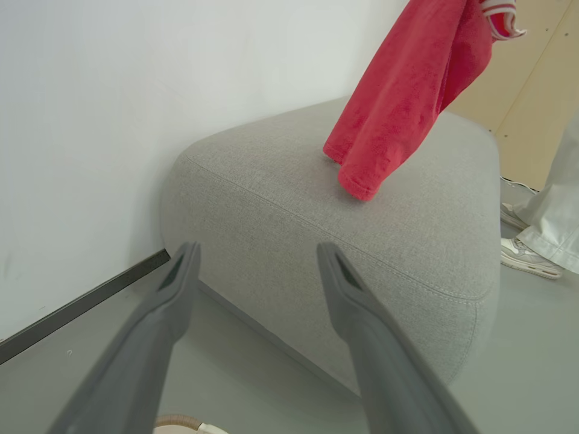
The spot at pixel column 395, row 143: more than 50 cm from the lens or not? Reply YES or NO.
NO
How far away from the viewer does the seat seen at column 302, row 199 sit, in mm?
approximately 417 mm
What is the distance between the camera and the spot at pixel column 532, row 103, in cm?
approximately 166.3 cm
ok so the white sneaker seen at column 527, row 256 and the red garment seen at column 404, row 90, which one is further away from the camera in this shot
the white sneaker
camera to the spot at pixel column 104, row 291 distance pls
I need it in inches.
approximately 22.9 in
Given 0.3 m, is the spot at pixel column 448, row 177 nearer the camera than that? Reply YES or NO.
NO
